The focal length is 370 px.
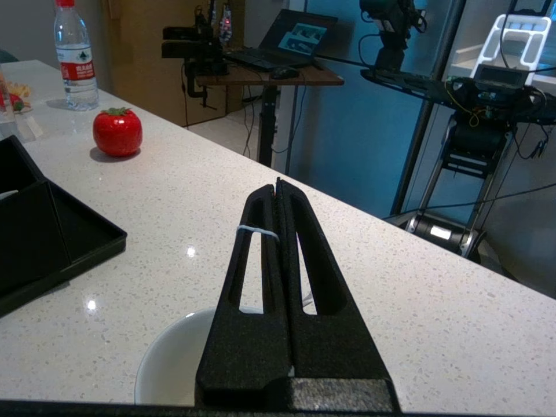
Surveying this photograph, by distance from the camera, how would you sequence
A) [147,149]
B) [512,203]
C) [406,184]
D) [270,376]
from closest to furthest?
[270,376] → [147,149] → [512,203] → [406,184]

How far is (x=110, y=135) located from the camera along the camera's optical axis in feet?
1.792

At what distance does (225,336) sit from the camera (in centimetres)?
7.4

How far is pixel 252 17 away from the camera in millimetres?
3174

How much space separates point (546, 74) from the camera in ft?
4.116

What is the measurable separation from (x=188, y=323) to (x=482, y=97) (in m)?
1.039

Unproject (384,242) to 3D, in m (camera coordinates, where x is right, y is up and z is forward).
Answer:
(0.121, -0.039, 0.439)

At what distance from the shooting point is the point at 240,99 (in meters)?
3.249

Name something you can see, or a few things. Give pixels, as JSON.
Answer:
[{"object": "thin white string", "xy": [256, 230]}]

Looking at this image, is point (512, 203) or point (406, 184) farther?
point (406, 184)

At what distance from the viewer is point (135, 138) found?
56.8cm

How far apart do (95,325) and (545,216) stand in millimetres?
1450

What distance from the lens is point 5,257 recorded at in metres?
0.291

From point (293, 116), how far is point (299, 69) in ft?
1.514

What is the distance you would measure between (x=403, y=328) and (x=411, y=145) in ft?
4.183

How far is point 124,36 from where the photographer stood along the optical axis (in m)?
2.349

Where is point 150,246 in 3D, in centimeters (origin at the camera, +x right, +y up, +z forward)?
(-14.1, -4.1, 39.8)

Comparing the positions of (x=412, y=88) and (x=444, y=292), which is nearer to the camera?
(x=444, y=292)
